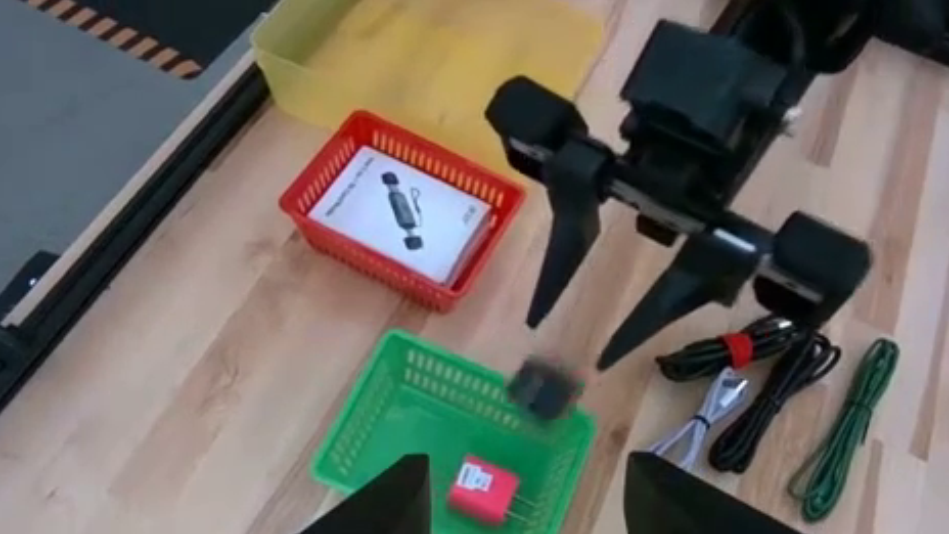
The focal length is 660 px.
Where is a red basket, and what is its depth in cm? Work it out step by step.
Position in the image: (363, 134)
Edges: (364, 272), (430, 142)
Span in pixels = √((430 - 364)² + (272 - 142)²) = 146 px
Physical span ≈ 11.7 cm
Depth = focal length × physical span / span in pixels = 660 × 11.7 / 146 = 52.9 cm
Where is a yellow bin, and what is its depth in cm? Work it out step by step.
Position in the image: (410, 56)
Edges: (268, 80), (581, 80)
Span in pixels = 581 - 268 = 313 px
Physical span ≈ 29.0 cm
Depth = focal length × physical span / span in pixels = 660 × 29.0 / 313 = 61.2 cm
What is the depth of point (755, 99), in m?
0.25
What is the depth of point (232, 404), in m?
0.47
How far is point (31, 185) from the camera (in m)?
1.44
